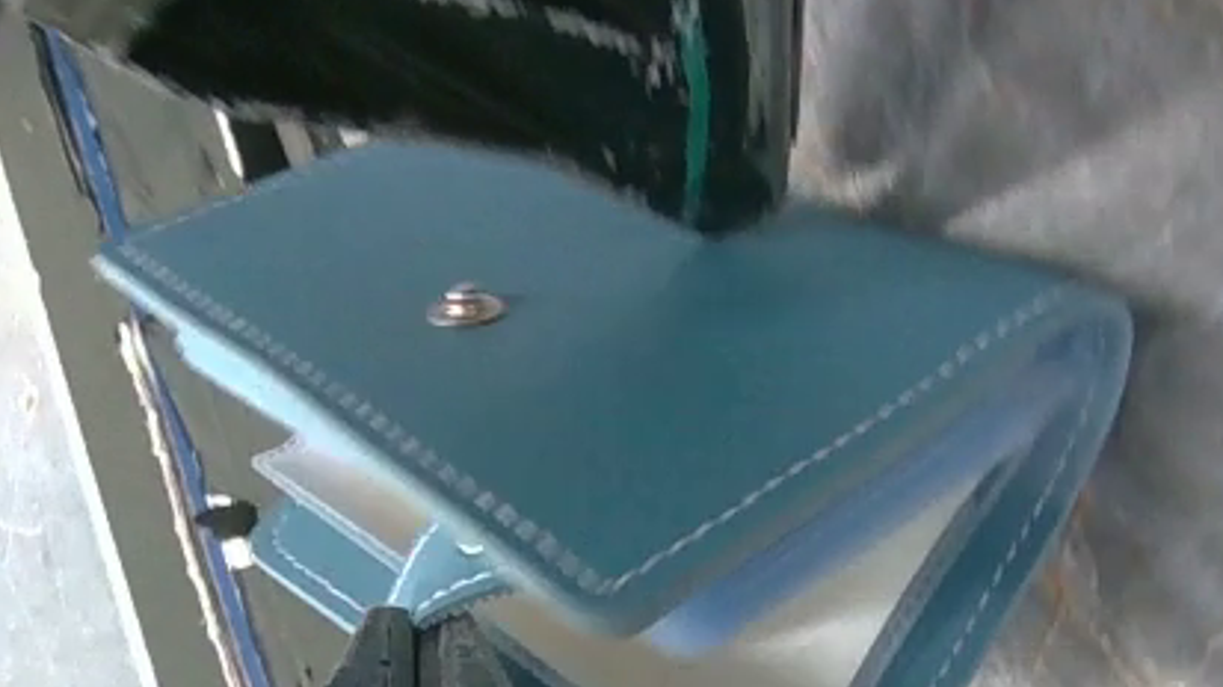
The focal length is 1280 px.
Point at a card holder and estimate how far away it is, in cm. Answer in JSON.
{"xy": [729, 472], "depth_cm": 11.5}
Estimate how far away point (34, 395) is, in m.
0.391
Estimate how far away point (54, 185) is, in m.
0.353
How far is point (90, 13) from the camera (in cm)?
10.8
